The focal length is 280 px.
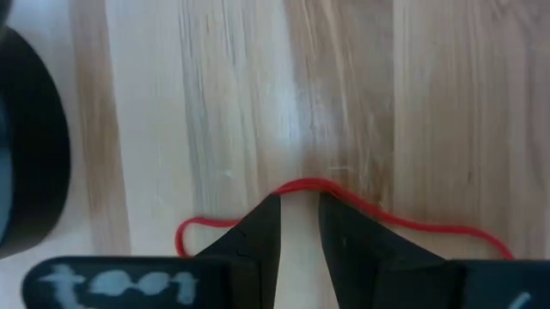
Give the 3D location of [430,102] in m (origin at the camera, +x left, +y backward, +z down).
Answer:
(-0.050, -0.089, -0.018)

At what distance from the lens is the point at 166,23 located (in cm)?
12.1

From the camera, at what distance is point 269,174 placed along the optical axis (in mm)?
113

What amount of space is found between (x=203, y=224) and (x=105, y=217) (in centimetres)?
6.5

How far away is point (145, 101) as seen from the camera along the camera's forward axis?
0.430 ft

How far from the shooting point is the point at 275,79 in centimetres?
10.7

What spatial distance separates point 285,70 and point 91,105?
0.108 m

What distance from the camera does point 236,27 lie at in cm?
11.0

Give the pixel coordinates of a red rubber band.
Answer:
(301,182)

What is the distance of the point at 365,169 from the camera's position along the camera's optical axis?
0.325 ft

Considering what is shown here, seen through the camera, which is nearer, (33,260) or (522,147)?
(522,147)

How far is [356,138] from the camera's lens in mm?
99

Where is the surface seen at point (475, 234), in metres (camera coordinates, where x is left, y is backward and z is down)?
(-0.065, -0.089, 0.025)

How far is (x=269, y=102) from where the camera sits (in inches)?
4.29

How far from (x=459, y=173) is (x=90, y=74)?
6.71 inches

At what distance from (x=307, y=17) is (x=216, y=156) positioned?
0.066 m

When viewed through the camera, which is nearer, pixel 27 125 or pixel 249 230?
pixel 249 230

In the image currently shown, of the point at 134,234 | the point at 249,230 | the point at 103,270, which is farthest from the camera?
the point at 134,234
